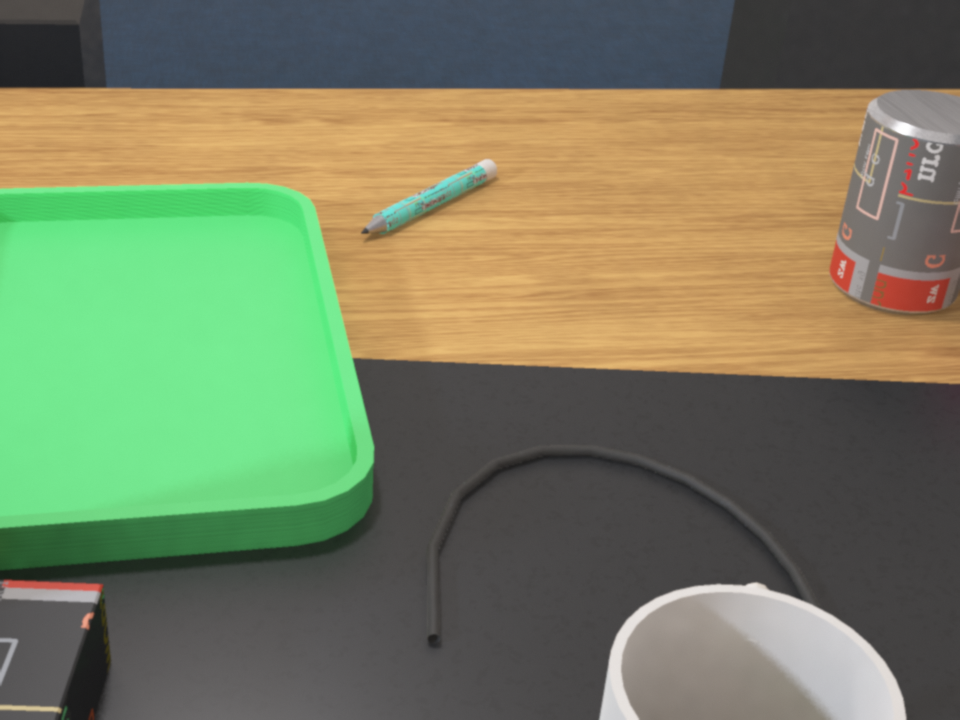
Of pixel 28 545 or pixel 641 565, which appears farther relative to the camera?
pixel 641 565

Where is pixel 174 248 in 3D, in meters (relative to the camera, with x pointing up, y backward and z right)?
(0.063, -0.746, -0.173)

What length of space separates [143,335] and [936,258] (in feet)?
1.41

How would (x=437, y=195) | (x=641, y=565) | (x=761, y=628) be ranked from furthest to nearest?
(x=437, y=195) > (x=641, y=565) > (x=761, y=628)

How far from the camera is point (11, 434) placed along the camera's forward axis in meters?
0.59

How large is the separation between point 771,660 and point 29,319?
439 millimetres

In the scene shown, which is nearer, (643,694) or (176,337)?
(643,694)

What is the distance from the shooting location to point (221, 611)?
50.4cm

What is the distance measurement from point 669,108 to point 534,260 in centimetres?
28.9

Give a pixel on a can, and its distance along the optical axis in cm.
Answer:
(903, 207), 71.4 cm

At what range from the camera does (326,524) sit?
0.54 meters

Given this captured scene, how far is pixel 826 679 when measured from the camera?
37.2cm

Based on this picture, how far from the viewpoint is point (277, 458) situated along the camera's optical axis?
585mm

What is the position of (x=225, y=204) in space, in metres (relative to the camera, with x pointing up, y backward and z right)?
(0.093, -0.782, -0.151)

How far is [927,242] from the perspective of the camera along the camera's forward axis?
720 millimetres

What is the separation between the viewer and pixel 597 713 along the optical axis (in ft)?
1.55

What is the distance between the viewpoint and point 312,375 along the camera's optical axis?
64.4 centimetres

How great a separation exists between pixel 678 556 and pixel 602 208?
0.34 metres
